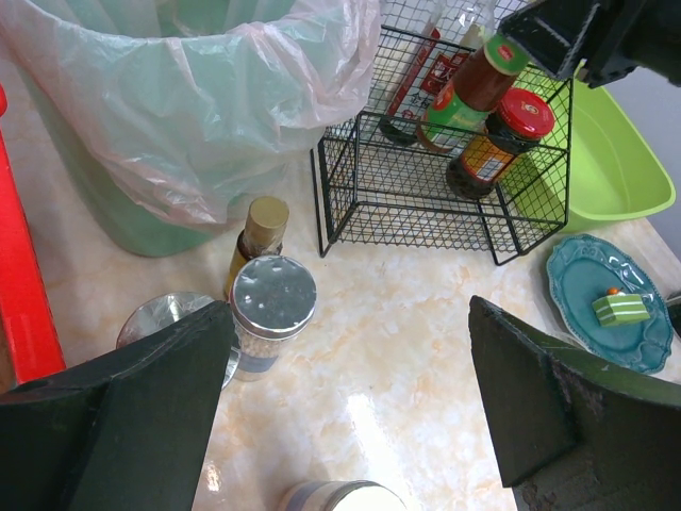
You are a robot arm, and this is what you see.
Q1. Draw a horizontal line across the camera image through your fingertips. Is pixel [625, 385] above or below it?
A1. Pixel [625, 385] appears below the fingertips in the camera image.

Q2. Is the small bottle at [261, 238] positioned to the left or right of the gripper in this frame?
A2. Going by the photo, left.

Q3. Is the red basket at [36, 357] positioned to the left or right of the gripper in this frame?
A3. Going by the photo, left.

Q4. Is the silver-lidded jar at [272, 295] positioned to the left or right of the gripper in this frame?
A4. Going by the photo, left.

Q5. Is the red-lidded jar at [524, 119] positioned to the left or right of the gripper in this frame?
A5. Going by the photo, right.

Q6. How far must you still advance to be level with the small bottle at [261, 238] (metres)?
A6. That'd be 0.127 m.

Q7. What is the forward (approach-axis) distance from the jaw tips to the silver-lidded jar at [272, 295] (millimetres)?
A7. 76 mm from the fingertips.

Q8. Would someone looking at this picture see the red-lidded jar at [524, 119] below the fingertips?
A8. No.

